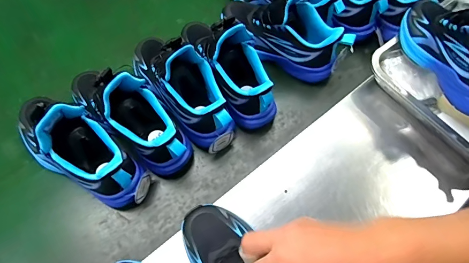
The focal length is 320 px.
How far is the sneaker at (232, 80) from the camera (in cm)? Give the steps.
Opposite edges: (196, 21), (263, 127)
Real size across the view: about 20.7 cm
Apparent size = sqrt((263 - 196)^2 + (127 - 21)^2) = 125 px
Distance = focal length * real size / apparent size = 320 * 20.7 / 125 = 53.0 cm
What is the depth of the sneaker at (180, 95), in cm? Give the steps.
Opposite edges: (145, 39), (231, 143)
Real size across the view: about 21.6 cm
Apparent size = sqrt((231 - 145)^2 + (143 - 39)^2) = 135 px
Distance = focal length * real size / apparent size = 320 * 21.6 / 135 = 51.2 cm
